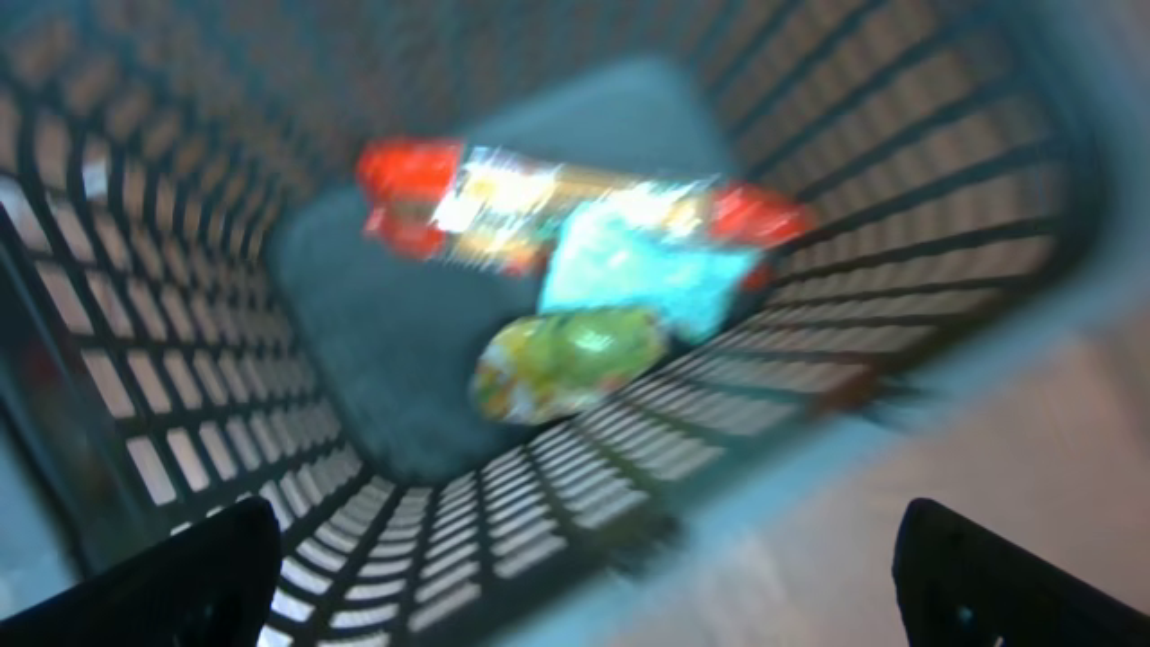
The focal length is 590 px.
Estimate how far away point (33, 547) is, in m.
0.176
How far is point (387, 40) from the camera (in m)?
0.319
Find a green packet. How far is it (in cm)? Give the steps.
Pixel: (566, 351)
Edge pixels: (471, 382), (665, 344)
Size in pixels = √((665 − 471)² + (382 − 344)²) = 198 px
Actual size ≈ 14.3 cm
Depth = focal length × actual size / size in pixels = 590 × 14.3 / 198 = 42.6 cm
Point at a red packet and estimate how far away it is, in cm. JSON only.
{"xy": [541, 187], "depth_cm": 40.9}
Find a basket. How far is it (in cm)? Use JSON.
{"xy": [164, 432], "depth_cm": 23.3}
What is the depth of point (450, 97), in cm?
39.7
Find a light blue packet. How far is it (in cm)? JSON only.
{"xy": [638, 270], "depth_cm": 42.5}
